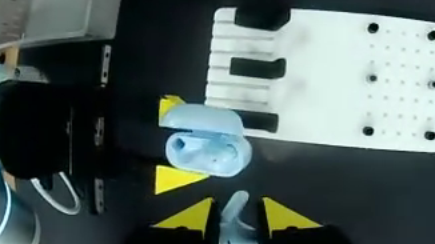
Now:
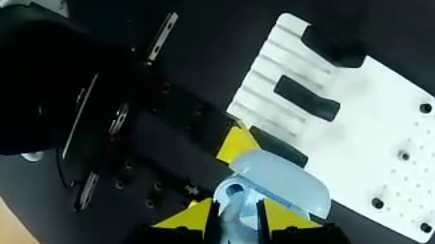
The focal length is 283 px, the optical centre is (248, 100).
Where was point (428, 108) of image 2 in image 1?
[376, 26]
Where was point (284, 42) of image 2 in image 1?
[228, 32]
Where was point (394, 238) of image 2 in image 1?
[401, 158]
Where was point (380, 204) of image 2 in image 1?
[371, 130]
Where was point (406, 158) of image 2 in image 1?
[375, 79]
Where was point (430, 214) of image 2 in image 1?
[428, 121]
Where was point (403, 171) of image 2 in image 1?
[380, 92]
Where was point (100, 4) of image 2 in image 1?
[80, 70]
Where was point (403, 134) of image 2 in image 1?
[363, 59]
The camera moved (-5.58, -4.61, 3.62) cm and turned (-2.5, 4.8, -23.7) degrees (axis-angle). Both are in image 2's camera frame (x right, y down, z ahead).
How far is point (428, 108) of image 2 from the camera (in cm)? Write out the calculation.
Same point in image 1: (376, 26)
Lens distortion: too large to triangulate
Depth by eye ≈ 27.0 cm
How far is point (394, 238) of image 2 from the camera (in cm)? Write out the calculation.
Same point in image 1: (401, 158)
Lens distortion: too large to triangulate
Depth by eye ≈ 27.6 cm
